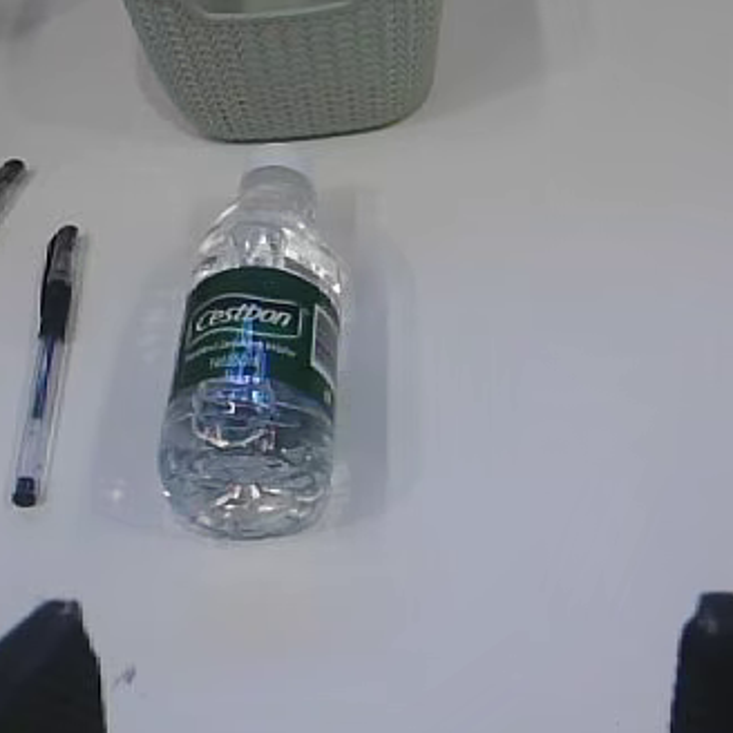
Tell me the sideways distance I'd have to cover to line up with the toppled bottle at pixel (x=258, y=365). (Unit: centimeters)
3.7 cm to the left
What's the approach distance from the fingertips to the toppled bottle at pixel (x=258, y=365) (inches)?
about 9.6 in
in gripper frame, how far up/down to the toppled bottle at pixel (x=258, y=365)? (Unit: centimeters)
6.9 cm down
